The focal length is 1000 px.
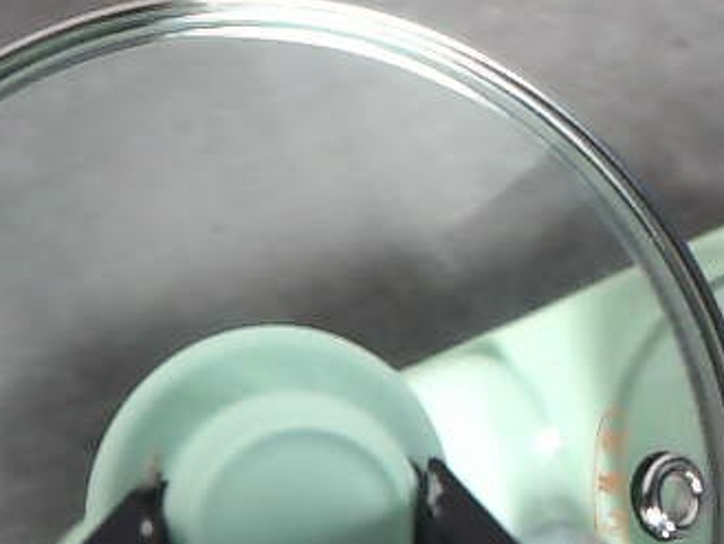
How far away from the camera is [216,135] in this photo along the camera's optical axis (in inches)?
16.22

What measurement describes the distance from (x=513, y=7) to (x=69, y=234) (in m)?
0.218

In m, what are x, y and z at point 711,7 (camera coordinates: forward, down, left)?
(0.463, -0.119, -0.157)

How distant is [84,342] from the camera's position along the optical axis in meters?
0.389

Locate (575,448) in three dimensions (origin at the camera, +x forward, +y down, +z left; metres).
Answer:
(0.324, 0.056, -0.067)

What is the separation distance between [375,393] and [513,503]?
7.87 inches

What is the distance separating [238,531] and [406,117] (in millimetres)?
336

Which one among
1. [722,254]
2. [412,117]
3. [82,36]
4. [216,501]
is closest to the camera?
[216,501]

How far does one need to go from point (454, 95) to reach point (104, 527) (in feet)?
0.322

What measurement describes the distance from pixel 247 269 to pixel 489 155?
11.5cm

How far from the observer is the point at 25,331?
38.5cm

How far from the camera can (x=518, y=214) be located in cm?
42.6

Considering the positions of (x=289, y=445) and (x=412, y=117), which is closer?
(x=289, y=445)

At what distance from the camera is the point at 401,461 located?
4.46 inches

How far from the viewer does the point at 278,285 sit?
40.5 centimetres

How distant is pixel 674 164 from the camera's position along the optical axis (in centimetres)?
44.4

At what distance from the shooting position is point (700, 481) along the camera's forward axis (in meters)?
0.159

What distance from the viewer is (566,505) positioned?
303mm

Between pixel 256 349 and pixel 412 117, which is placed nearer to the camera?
pixel 256 349

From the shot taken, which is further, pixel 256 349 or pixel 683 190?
pixel 683 190

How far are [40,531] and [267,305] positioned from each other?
0.122 m

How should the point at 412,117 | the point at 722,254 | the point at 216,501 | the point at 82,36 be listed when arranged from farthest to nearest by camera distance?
1. the point at 412,117
2. the point at 722,254
3. the point at 82,36
4. the point at 216,501

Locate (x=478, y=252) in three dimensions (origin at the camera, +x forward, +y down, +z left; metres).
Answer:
(0.421, -0.008, -0.048)
